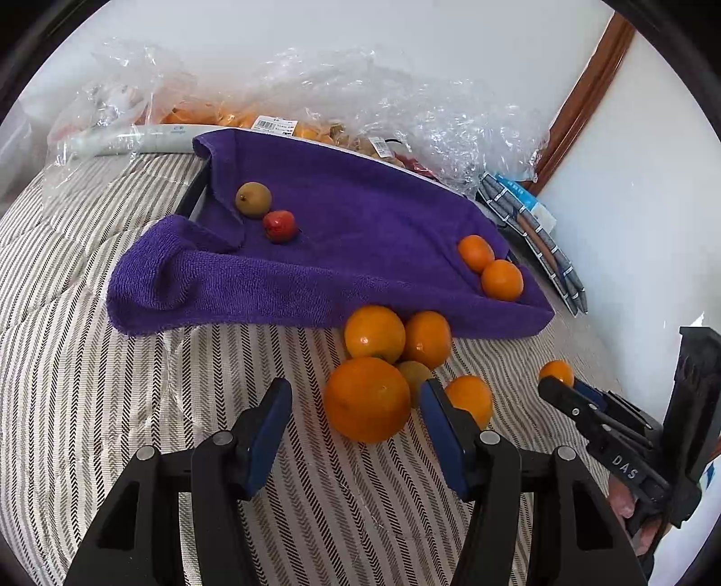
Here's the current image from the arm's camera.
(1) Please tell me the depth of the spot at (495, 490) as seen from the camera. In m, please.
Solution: 0.053 metres, roughly.
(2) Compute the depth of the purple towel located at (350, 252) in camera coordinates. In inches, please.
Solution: The camera is 8.2 inches from the purple towel located at (350, 252).
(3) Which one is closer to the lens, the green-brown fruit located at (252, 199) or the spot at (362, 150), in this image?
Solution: I'd say the green-brown fruit located at (252, 199).
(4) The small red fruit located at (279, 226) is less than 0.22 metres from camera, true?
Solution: yes
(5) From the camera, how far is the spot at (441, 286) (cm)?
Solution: About 22.9 centimetres.
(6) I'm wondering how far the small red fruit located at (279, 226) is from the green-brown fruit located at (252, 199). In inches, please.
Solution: Close to 1.3 inches.
